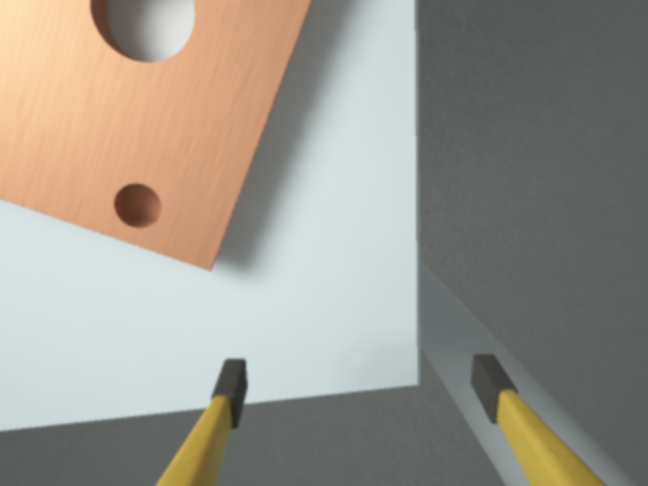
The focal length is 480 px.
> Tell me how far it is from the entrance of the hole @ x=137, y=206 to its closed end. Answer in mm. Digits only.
13
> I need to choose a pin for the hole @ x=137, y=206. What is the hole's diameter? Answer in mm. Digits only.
16
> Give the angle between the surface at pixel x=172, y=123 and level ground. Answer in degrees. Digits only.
0
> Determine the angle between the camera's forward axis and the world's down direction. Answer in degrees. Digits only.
16
